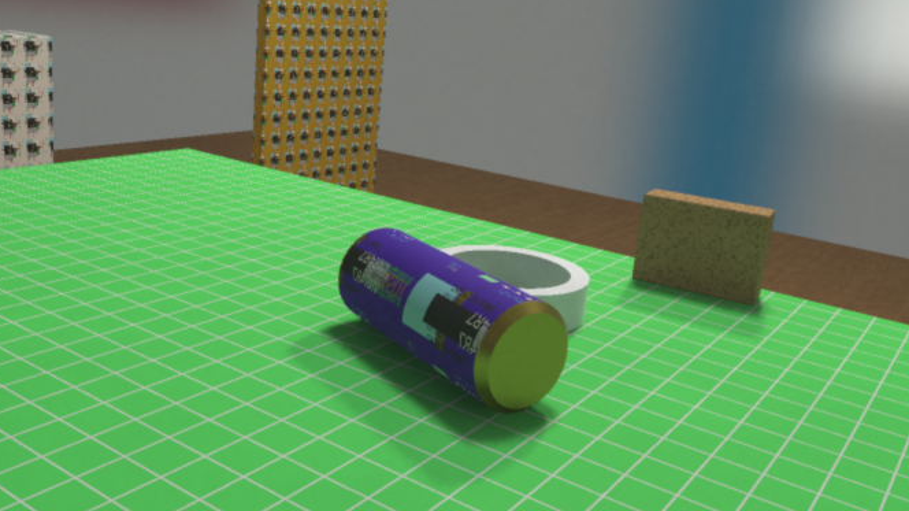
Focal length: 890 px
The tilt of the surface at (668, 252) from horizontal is 90 degrees.
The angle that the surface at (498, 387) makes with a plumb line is 0 degrees.
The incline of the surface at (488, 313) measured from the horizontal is 38 degrees.
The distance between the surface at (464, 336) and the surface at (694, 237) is 26.6 cm.
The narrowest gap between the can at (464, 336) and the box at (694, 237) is 18.3 cm.
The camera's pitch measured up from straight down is 74 degrees.
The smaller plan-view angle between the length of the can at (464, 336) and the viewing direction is 37 degrees.
